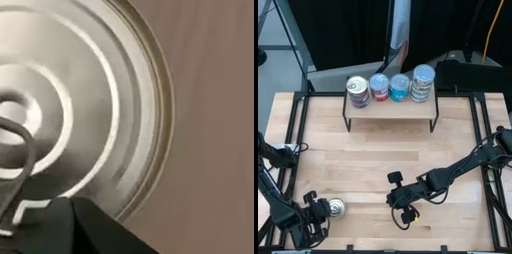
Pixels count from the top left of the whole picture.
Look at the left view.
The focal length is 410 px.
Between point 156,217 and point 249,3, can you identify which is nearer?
point 156,217

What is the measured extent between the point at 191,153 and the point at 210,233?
0.103ft

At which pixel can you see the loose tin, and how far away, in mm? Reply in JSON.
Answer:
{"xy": [13, 103], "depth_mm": 121}

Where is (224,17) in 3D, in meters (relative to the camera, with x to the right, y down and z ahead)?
(0.037, -0.043, 0.178)

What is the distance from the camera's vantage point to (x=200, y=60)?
6.83 inches

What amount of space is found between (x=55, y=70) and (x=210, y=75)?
0.072 m

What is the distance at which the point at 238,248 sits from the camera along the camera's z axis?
0.170m

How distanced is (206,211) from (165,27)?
0.073 m

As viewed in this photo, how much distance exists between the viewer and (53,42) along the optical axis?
0.408 feet

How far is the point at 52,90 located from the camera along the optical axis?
0.407 ft

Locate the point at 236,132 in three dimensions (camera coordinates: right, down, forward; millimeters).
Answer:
(41, 2, 175)

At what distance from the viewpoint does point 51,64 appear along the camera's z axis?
124 millimetres

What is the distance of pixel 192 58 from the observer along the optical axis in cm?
17.2

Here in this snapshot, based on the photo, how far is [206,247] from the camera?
166mm

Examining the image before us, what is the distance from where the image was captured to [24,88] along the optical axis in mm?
122

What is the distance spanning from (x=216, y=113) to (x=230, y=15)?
0.040 metres
